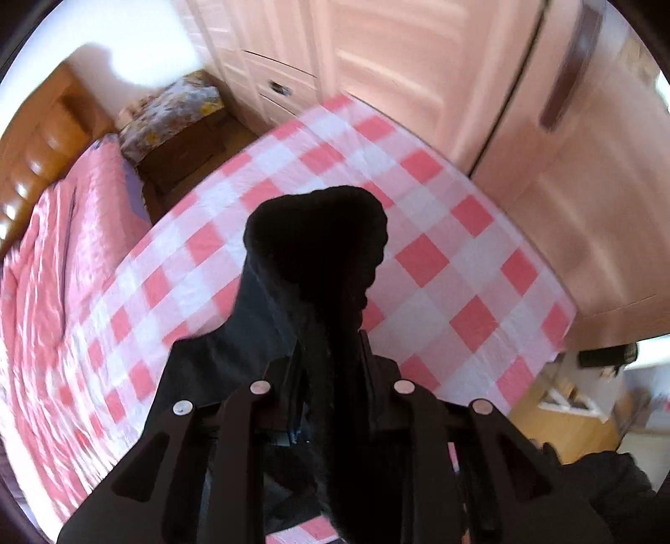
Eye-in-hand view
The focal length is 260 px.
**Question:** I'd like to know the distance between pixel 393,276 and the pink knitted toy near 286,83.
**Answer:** I don't see the pink knitted toy anywhere in the frame.

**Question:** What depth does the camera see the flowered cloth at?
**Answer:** 0.859m

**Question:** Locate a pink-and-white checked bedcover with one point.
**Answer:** 440,234

